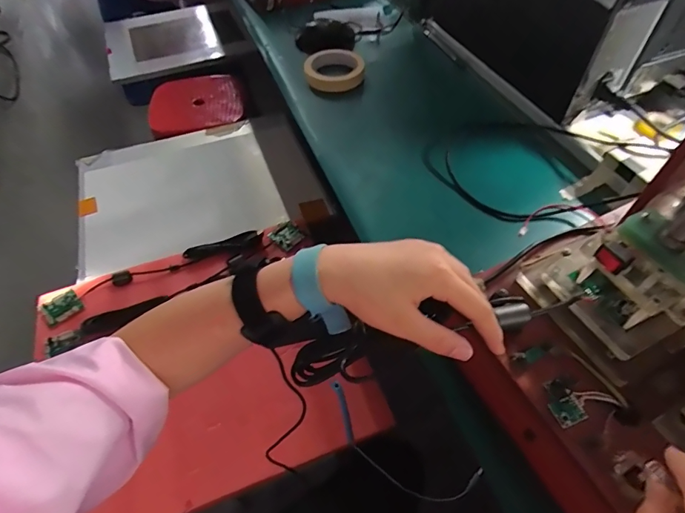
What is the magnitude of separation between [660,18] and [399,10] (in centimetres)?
48.1

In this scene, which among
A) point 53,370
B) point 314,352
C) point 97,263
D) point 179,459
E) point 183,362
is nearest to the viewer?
point 53,370

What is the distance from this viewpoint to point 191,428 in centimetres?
59.2

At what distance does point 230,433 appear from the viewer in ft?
1.95

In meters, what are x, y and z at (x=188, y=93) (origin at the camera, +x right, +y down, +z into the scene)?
(-0.409, -0.433, 1.108)

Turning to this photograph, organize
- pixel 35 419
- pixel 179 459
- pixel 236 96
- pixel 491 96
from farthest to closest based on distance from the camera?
1. pixel 236 96
2. pixel 491 96
3. pixel 179 459
4. pixel 35 419

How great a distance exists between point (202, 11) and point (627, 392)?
164.4 cm

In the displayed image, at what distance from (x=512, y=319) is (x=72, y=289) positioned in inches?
28.22

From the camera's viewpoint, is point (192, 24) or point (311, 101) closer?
point (311, 101)

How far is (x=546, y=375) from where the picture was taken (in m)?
0.32

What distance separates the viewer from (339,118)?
64.3 cm

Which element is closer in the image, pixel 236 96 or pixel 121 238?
pixel 121 238

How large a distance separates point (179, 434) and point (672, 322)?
1.929ft

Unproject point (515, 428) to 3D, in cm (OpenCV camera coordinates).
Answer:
(13.6, 13.5, 32.7)

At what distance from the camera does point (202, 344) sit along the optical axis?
0.32 metres

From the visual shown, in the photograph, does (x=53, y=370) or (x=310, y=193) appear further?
(x=310, y=193)

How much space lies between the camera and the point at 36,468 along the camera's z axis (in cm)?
23.5

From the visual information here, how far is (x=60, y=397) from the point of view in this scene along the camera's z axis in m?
0.27

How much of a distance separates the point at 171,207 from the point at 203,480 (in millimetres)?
552

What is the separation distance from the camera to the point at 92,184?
2.954 feet

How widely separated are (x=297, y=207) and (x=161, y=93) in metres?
0.57

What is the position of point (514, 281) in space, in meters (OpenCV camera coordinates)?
(0.153, 0.022, 0.372)

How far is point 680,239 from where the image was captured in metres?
0.29
